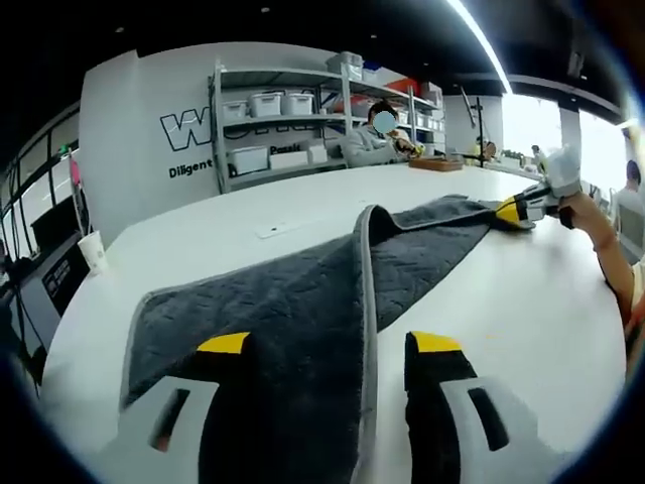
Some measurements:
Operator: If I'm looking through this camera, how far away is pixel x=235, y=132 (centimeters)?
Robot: 212.6 centimeters
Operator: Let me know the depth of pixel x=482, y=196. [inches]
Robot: 20.7 inches
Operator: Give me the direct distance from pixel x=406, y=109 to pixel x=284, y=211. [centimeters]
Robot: 406.2 centimeters
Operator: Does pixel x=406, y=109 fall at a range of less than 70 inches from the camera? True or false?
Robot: False
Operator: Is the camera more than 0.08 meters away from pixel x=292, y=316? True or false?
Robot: True
